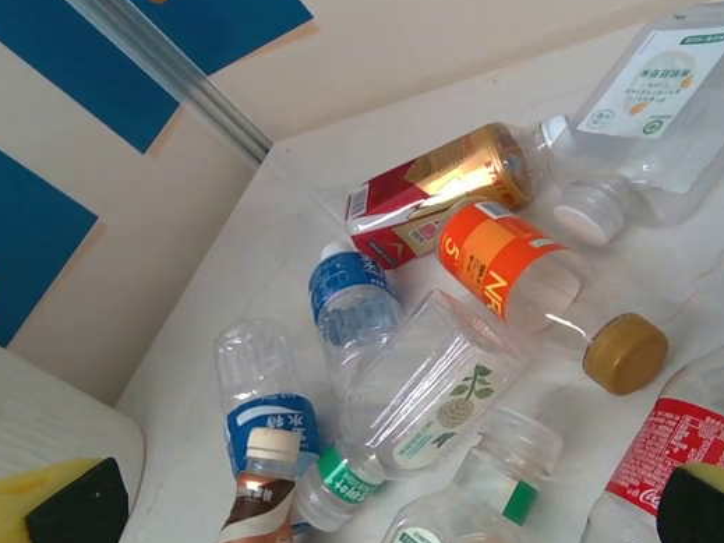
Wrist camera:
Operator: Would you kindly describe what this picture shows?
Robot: A gripper's view looks down on a jumble of mostly clear plastic bottles with colourful labels, lying on a whitish surface beside a wall with blue panels.
Operator: Who is nearer to the camera, the surface at (589,334) or the point at (721,445)?
Robot: The point at (721,445).
Operator: distance between the surface at (401,532) and the point at (721,445)?
Robot: 14.3 centimeters.
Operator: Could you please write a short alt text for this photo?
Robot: Assorted plastic drink bottles lie scattered on a pale surface between two gripper fingers.
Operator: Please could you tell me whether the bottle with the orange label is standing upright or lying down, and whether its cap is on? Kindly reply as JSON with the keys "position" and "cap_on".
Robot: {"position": "lying down", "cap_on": true}
